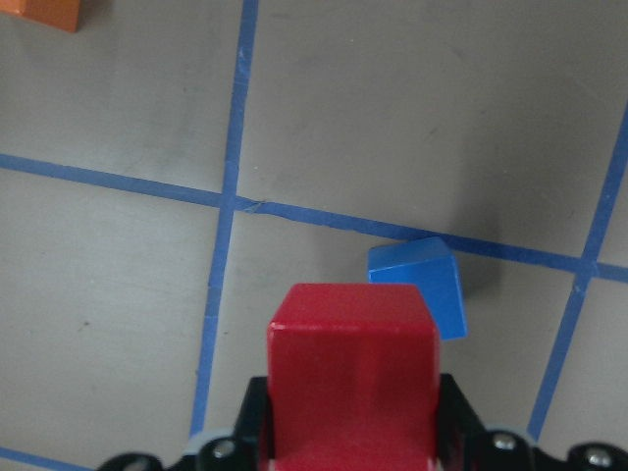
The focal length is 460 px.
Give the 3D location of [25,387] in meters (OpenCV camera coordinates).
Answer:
(-0.229, 0.119, 0.356)

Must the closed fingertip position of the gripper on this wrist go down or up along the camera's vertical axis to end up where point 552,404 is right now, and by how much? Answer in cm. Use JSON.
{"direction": "down", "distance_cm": 5.9}

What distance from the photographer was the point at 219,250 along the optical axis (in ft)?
1.038

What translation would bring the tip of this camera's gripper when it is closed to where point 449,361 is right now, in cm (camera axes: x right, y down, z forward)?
(8.1, 3.0, 15.5)

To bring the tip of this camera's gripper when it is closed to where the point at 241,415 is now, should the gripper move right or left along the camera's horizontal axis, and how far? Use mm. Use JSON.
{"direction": "left", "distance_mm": 33}

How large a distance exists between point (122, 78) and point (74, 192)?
8.6 cm

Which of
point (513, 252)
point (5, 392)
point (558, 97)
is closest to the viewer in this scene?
point (558, 97)

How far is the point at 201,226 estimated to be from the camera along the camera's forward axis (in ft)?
1.029

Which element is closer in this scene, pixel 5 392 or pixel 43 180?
pixel 43 180

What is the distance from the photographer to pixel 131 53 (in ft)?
0.965

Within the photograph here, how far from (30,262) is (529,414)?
373 millimetres

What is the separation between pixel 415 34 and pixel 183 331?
253mm

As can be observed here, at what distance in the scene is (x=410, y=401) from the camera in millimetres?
137

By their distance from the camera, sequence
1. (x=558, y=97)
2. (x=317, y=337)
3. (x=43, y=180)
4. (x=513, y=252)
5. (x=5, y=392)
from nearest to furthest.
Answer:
(x=317, y=337)
(x=558, y=97)
(x=513, y=252)
(x=43, y=180)
(x=5, y=392)

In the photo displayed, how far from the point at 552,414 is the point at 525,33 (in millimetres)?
251

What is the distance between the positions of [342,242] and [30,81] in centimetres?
23.6

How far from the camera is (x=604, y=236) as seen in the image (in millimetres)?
288

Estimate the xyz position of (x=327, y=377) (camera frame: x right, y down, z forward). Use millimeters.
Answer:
(3, 43, 138)

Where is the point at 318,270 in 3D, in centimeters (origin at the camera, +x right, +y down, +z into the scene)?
(0.2, 2.4, 31.2)

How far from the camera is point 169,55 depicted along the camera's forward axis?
0.958ft

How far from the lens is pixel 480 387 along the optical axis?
0.317 m

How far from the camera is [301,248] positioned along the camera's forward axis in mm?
310

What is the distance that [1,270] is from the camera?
33.7cm

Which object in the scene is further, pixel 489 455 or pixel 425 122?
pixel 425 122

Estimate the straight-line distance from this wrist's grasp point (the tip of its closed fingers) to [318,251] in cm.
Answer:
15.6

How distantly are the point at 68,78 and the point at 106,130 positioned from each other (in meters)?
0.041

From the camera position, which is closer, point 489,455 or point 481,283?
point 489,455
